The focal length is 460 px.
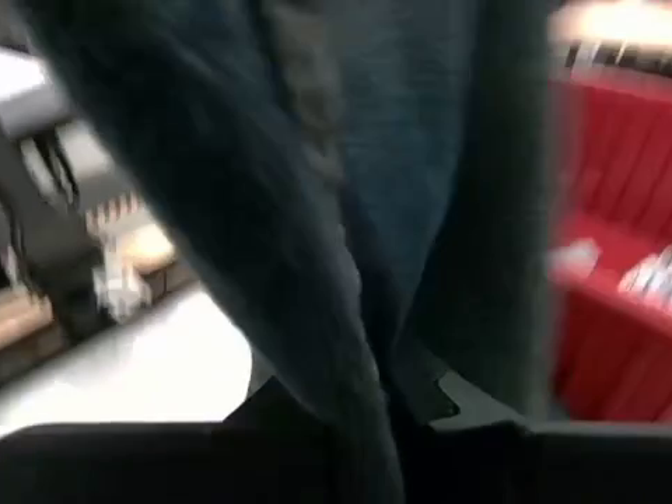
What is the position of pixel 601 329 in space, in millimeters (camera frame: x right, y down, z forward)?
(191, 56, 340)

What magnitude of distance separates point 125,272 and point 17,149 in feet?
0.667

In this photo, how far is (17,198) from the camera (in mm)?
468

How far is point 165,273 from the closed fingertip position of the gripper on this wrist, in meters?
0.631

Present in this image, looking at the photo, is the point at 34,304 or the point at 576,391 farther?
the point at 34,304

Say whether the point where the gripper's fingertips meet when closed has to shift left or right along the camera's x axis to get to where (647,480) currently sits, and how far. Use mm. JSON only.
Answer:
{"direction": "right", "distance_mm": 22}

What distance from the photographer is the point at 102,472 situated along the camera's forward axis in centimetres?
3.5

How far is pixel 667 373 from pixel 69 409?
56.2 centimetres

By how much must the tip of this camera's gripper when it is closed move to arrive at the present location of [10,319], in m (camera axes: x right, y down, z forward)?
(-0.445, 0.073, 0.474)

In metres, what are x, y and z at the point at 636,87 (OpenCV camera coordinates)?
(0.392, -0.215, 0.619)

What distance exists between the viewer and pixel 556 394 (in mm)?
398

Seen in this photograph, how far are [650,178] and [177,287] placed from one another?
2.249 feet

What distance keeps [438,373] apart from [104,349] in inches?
23.36

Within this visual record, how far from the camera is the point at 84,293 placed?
0.556m

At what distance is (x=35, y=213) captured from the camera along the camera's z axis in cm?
47.8

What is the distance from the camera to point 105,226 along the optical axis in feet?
2.357

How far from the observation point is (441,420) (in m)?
0.059

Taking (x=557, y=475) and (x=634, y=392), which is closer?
(x=557, y=475)

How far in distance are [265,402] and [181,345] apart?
1.825 feet

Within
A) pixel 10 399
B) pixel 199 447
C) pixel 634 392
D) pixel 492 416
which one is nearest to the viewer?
pixel 199 447

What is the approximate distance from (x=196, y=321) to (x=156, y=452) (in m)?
0.609

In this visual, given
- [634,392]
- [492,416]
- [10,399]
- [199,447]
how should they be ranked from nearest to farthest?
[199,447] < [492,416] < [634,392] < [10,399]

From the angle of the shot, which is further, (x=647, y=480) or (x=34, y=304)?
(x=34, y=304)

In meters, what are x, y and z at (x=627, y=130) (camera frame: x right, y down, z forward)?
(0.397, -0.165, 0.645)

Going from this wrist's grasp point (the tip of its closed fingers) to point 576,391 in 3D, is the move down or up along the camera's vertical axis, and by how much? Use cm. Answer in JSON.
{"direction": "down", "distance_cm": 9.5}

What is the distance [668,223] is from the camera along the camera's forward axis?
658mm

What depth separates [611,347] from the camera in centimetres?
34.0
